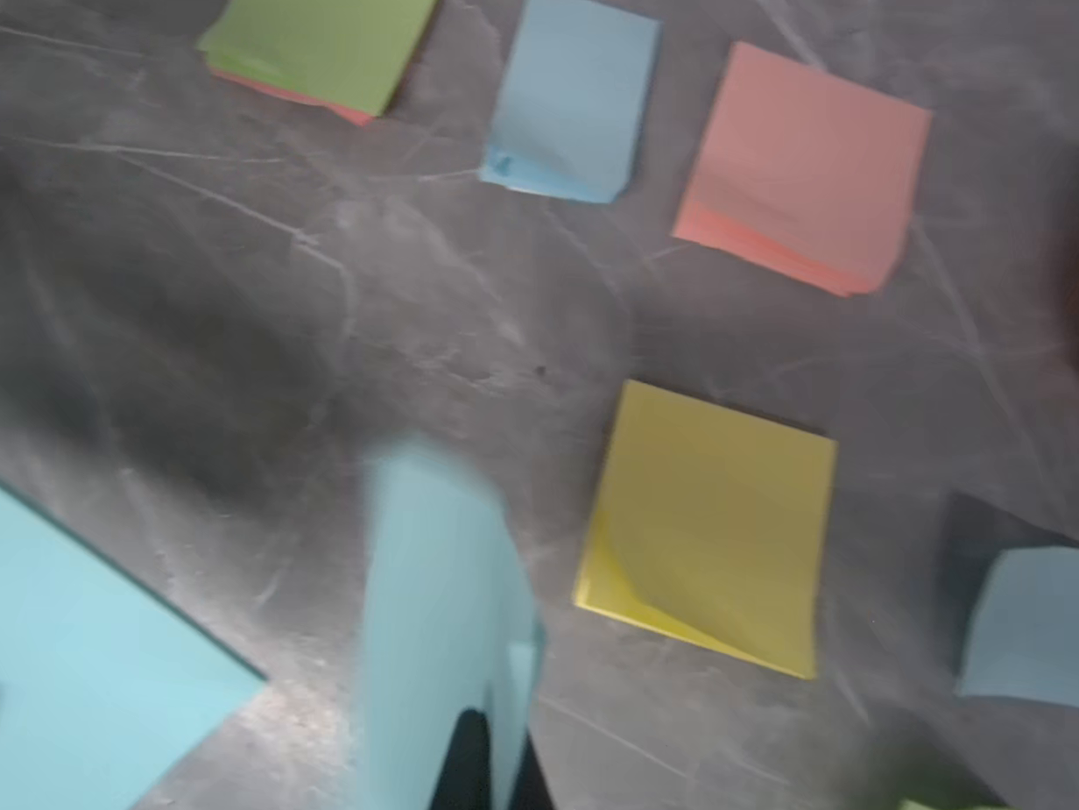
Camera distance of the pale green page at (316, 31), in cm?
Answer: The camera is 22.4 cm from the pale green page at (316, 31).
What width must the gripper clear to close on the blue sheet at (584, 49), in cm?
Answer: I'd put it at 5.2 cm.
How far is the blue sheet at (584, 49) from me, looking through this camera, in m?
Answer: It's 0.222 m away.
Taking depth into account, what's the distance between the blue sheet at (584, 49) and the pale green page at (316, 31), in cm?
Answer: 10.2 cm
